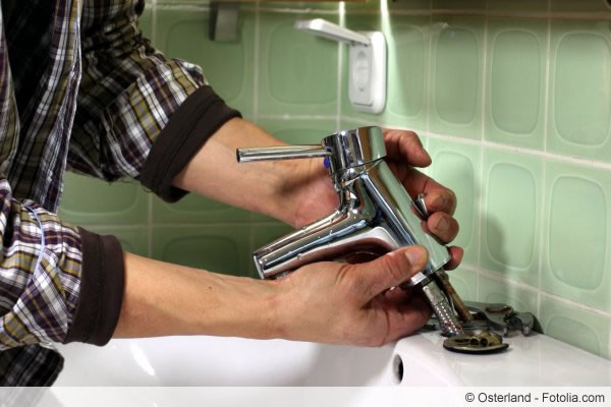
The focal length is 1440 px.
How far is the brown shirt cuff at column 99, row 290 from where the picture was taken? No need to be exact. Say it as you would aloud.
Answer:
One hundred fifty-nine centimetres.
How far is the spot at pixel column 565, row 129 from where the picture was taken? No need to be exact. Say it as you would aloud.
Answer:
One hundred seventy-four centimetres.
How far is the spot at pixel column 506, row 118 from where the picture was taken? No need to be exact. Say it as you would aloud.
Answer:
One hundred eighty-five centimetres.
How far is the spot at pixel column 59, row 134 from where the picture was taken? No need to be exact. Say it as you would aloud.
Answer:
One hundred eighty-three centimetres.
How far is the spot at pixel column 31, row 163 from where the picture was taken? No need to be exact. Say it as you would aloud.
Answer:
One hundred eighty-five centimetres.
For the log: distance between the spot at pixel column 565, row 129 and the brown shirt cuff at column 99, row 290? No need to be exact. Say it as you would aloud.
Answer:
Fifty-nine centimetres.
